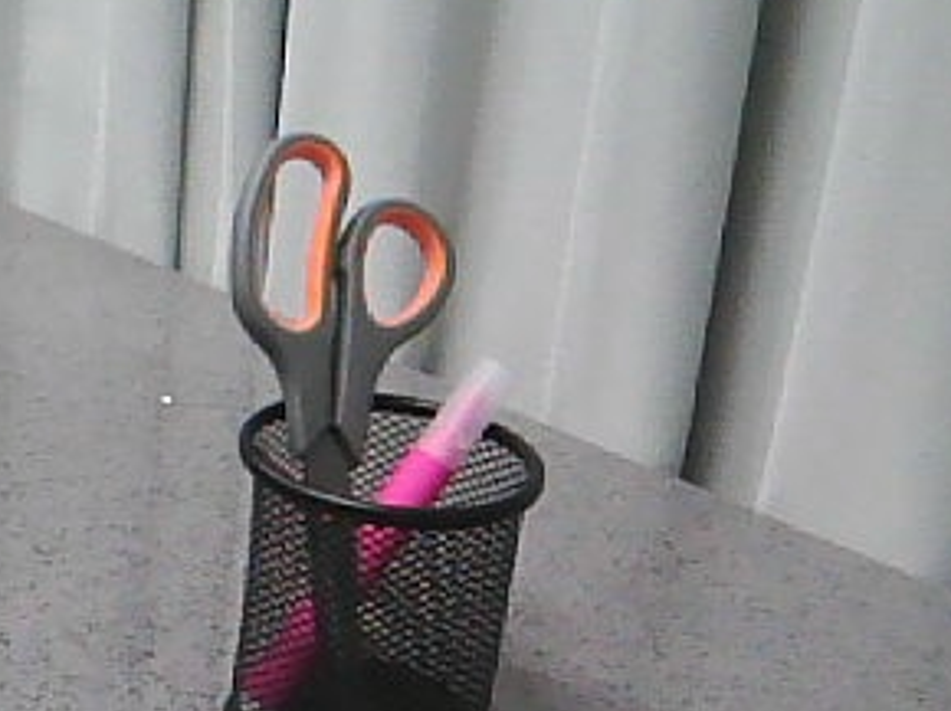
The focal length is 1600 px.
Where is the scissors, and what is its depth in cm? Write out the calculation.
Pixel: (326, 352)
Edge pixels: (230, 264), (393, 349)
Span in the image = sqrt((393 - 230)^2 + (349 - 264)^2) = 184 px
Real span: about 5.6 cm
Depth = focal length * real span / span in the image = 1600 * 5.6 / 184 = 48.7 cm
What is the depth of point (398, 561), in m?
0.43
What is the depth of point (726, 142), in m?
0.69
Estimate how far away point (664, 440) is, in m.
0.73
